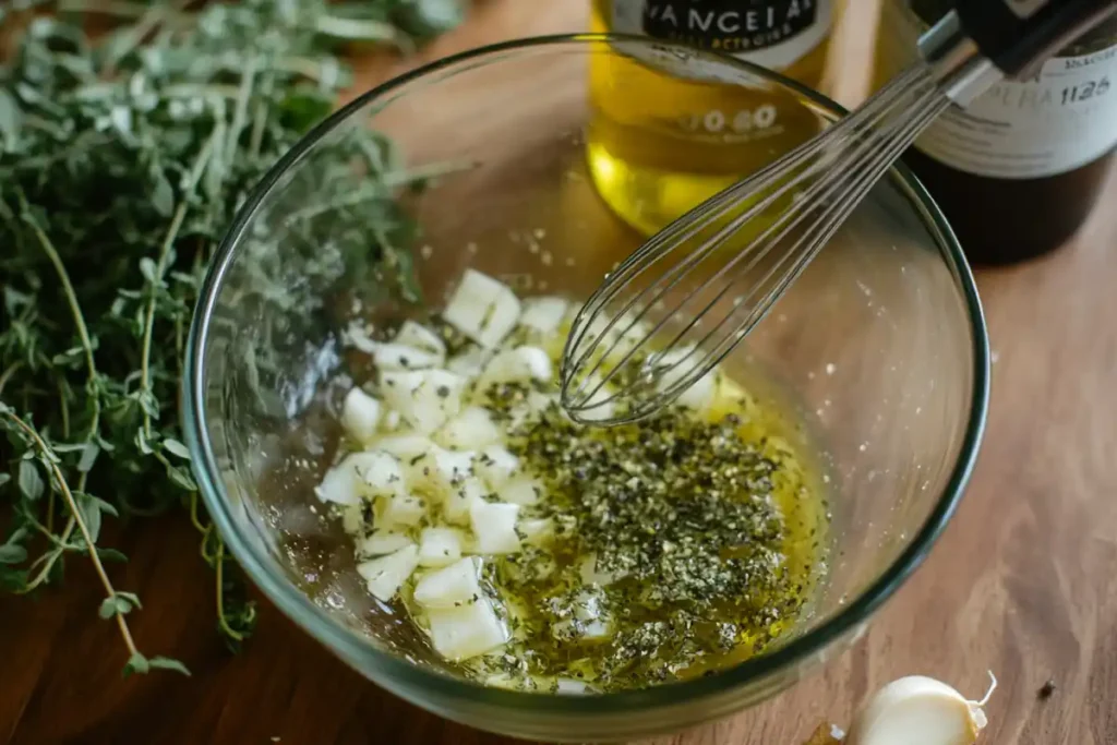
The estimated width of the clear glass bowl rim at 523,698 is 16.4 centimetres.
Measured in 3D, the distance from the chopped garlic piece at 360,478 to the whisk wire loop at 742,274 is 10.9 centimetres.
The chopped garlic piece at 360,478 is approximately 1.1 centimetres in width.
